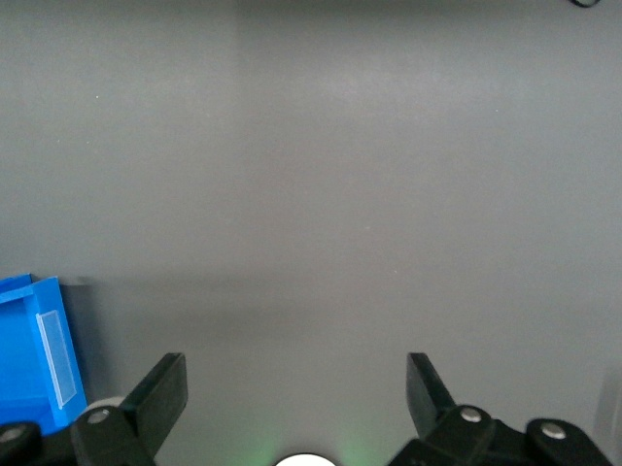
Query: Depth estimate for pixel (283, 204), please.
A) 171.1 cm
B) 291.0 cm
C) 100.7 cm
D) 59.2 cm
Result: D) 59.2 cm
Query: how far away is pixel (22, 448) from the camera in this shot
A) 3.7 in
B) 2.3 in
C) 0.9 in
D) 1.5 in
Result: A) 3.7 in
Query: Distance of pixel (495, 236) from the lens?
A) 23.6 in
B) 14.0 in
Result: A) 23.6 in
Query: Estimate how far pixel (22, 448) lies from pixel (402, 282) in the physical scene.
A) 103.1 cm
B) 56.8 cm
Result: B) 56.8 cm
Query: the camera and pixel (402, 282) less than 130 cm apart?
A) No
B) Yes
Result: B) Yes
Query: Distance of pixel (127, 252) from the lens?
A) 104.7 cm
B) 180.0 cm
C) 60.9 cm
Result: C) 60.9 cm
